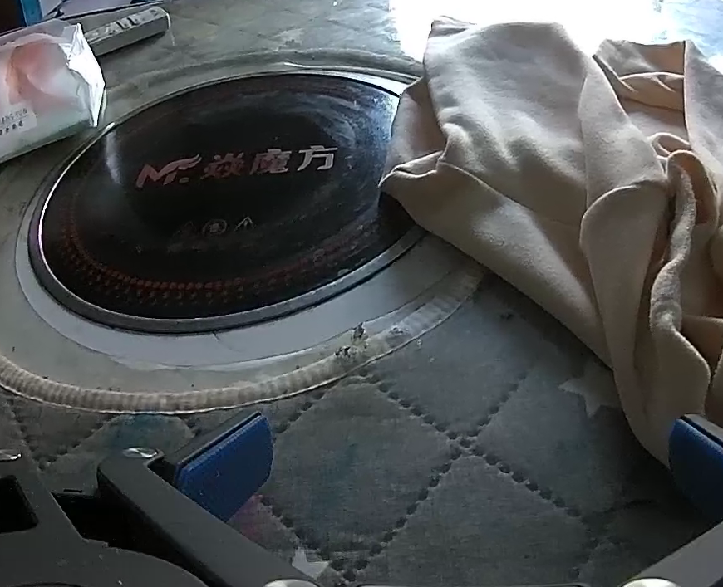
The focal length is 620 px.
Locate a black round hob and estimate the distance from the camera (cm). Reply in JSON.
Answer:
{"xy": [219, 191], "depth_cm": 31.2}

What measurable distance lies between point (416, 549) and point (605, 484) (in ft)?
0.199

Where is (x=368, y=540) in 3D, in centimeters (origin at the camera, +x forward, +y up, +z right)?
(17.0, -7.2, 0.0)

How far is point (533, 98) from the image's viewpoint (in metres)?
0.297

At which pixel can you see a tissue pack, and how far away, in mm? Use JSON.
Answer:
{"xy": [12, 100], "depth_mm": 328}

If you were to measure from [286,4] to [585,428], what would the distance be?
0.478 m

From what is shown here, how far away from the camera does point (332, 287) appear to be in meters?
0.252

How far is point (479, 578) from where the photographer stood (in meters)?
0.158

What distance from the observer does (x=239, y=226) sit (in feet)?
0.946

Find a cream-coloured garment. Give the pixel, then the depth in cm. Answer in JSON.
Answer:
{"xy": [642, 191], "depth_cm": 19.6}

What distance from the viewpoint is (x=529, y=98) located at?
0.298 m

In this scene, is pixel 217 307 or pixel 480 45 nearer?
pixel 217 307

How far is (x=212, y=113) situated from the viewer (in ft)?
1.235

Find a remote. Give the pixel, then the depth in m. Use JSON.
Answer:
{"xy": [128, 30], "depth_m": 0.477}

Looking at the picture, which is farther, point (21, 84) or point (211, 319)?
point (21, 84)

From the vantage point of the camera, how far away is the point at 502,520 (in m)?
0.169

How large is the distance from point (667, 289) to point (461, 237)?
10.0 cm

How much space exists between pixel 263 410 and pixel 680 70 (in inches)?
13.00

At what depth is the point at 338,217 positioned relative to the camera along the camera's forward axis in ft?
0.938

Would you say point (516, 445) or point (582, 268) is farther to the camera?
point (582, 268)

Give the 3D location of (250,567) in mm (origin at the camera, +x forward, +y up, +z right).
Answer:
(70, -33, -15)
